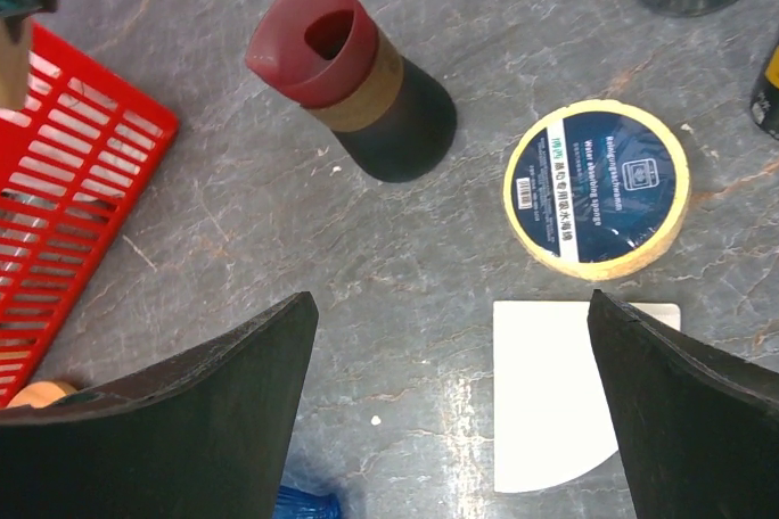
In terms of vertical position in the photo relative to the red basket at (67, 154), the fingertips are further down.
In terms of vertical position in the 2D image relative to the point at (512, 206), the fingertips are further down.
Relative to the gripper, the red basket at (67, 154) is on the left.
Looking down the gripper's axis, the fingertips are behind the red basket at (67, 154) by 24.6 centimetres.
